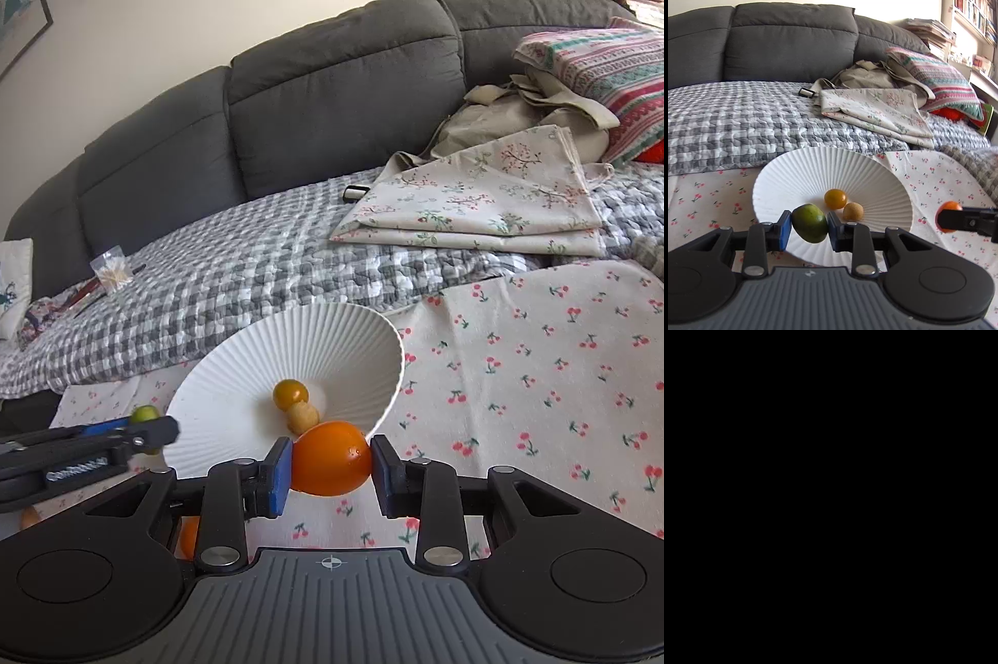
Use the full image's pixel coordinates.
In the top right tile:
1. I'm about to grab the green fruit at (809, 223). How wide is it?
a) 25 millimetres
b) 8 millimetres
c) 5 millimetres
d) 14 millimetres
a
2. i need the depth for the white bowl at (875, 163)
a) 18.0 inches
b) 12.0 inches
b
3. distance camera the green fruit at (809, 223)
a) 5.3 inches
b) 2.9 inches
a
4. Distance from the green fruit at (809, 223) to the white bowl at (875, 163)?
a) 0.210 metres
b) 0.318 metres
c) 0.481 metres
a
